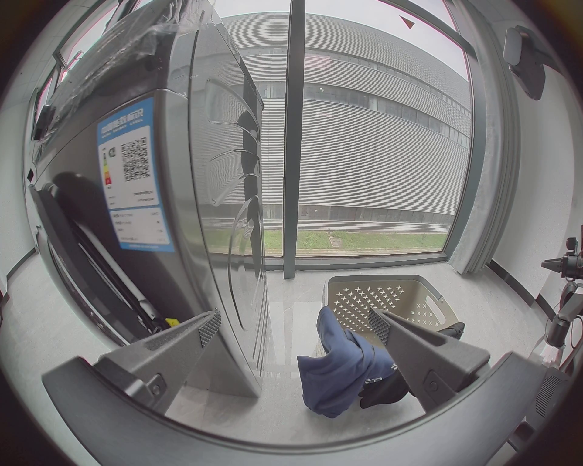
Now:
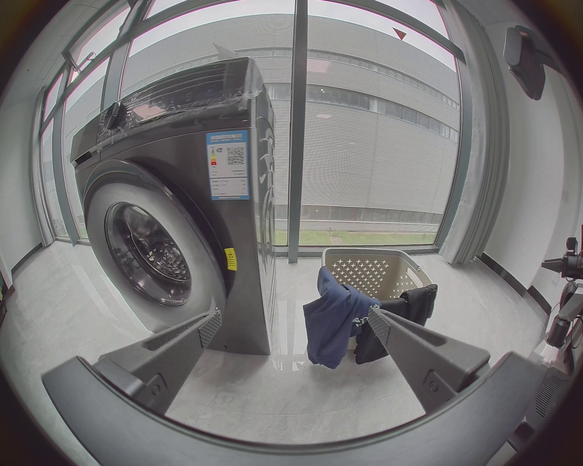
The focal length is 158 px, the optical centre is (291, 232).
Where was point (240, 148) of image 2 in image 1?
[141, 141]
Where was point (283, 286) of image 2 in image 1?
[277, 308]
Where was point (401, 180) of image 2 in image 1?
[412, 183]
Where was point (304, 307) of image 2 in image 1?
[299, 359]
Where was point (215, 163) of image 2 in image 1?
[110, 180]
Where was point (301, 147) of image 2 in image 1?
[298, 146]
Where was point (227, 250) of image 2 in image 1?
[170, 319]
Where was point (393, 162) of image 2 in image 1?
[403, 163]
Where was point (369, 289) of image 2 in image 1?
hidden
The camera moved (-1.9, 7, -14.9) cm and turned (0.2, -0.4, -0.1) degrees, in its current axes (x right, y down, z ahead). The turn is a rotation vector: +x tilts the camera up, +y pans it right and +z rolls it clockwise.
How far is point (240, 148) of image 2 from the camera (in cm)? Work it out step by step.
In image 1: (141, 141)
Lens distortion: too large to triangulate
Depth ≈ 21.8 cm
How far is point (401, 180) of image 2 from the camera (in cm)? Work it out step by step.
In image 1: (412, 183)
Lens distortion: too large to triangulate
Depth ≈ 102.5 cm
